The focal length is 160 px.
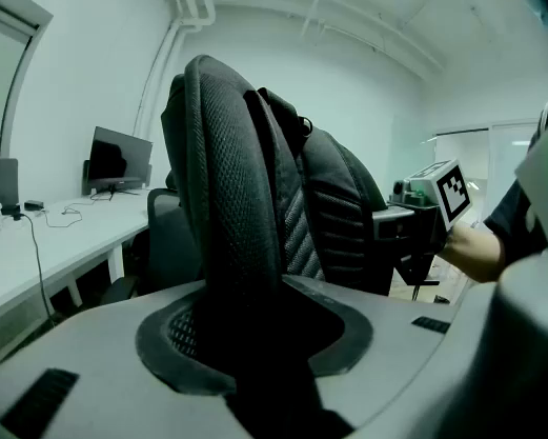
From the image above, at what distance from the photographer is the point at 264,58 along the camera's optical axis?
1.524 metres

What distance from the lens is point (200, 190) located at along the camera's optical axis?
0.256ft

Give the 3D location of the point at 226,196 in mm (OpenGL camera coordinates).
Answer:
(-25, 12, -81)

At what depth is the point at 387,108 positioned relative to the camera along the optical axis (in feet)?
6.477

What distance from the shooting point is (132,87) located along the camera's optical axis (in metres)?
0.842

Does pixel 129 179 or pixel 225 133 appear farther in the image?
pixel 129 179

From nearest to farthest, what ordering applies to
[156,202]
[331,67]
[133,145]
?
[156,202]
[133,145]
[331,67]

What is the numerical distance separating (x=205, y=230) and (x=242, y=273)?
0.100ft

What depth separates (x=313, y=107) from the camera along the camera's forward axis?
1807mm

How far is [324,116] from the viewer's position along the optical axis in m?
1.857

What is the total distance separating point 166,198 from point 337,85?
2.569 metres

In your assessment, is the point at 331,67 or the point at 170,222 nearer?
the point at 170,222

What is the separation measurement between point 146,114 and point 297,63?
2072 mm

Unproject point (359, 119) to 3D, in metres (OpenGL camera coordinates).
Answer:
(1.286, 1.411, -1.944)

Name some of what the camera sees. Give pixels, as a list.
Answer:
- dark sleeve (512, 215)

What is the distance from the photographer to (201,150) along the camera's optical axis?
0.077 meters

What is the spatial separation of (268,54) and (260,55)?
4.81 inches

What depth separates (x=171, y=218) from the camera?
0.784 metres
